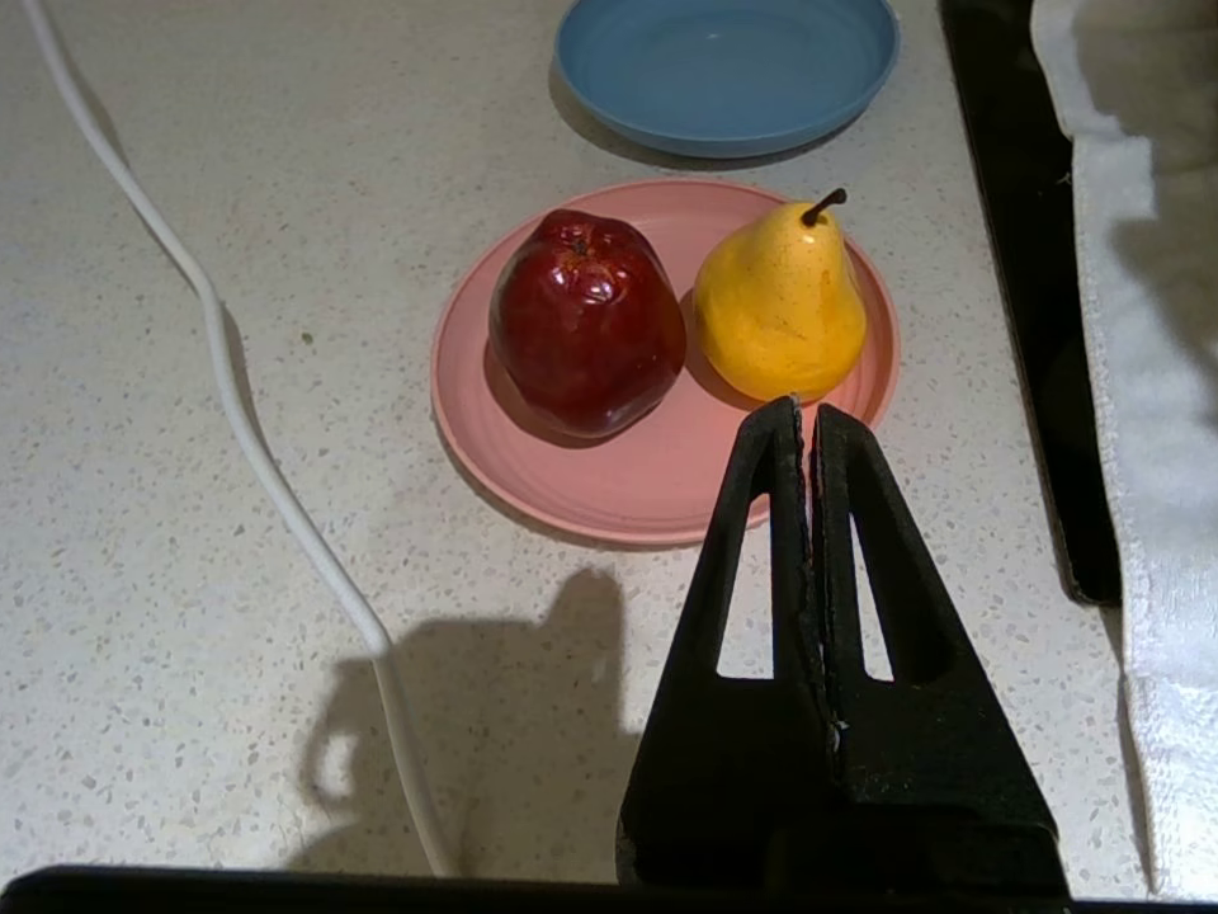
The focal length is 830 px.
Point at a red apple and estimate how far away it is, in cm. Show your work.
Pixel: (586, 325)
Endpoints: (531, 234), (644, 414)
Span in the image = sqrt((644 - 531)**2 + (414 - 234)**2) = 213 px
Actual span ~ 7.9 cm
Depth = focal length * actual span / span in the image = 830 * 7.9 / 213 = 30.8 cm
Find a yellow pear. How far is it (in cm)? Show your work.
Pixel: (778, 302)
Endpoints: (695, 315), (857, 288)
Span in the image = sqrt((857 - 695)**2 + (315 - 288)**2) = 164 px
Actual span ~ 6.6 cm
Depth = focal length * actual span / span in the image = 830 * 6.6 / 164 = 33.4 cm
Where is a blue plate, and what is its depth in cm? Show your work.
Pixel: (716, 78)
Endpoints: (565, 79), (886, 79)
Span in the image = 886 - 565 = 321 px
Actual span ~ 18.7 cm
Depth = focal length * actual span / span in the image = 830 * 18.7 / 321 = 48.4 cm
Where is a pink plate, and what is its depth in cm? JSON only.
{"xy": [626, 490], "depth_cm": 34.2}
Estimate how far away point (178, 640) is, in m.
0.315
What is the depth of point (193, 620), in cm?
31.9
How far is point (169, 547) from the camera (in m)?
0.335
